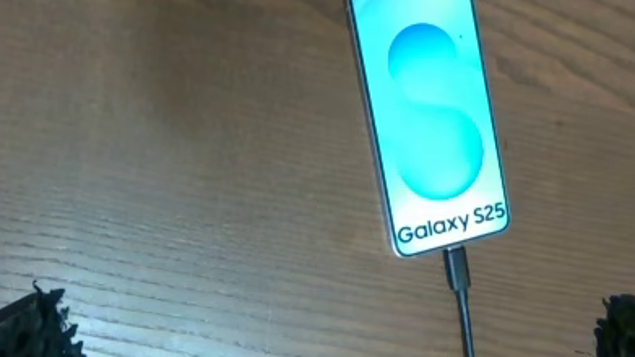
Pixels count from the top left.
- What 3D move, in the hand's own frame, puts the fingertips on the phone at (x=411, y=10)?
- 4.7 centimetres to the right, 1.4 centimetres up and 20.6 centimetres forward to reach the phone at (x=411, y=10).
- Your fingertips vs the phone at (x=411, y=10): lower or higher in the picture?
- In the picture, the fingertips appear lower than the phone at (x=411, y=10).
